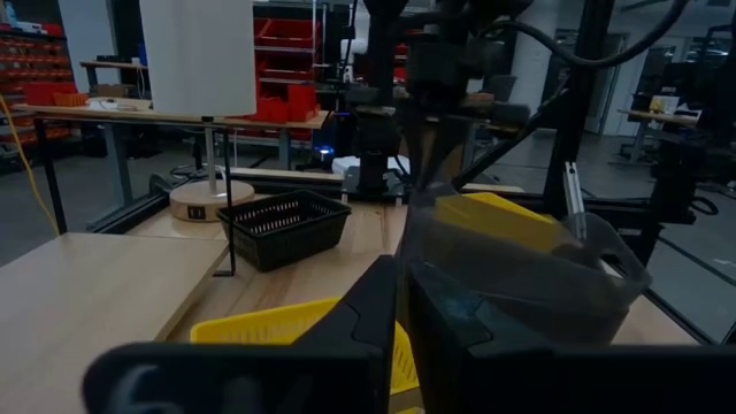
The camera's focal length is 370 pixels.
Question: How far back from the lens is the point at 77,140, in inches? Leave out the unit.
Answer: 147.9

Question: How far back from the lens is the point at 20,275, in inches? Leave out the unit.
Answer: 14.9

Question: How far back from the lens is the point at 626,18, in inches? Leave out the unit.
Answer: 156.5

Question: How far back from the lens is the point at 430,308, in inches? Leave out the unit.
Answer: 3.1

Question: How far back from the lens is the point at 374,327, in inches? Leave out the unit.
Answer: 2.5

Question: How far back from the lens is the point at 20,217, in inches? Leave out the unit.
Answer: 101.1

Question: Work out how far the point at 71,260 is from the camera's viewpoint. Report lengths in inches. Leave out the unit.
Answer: 16.1

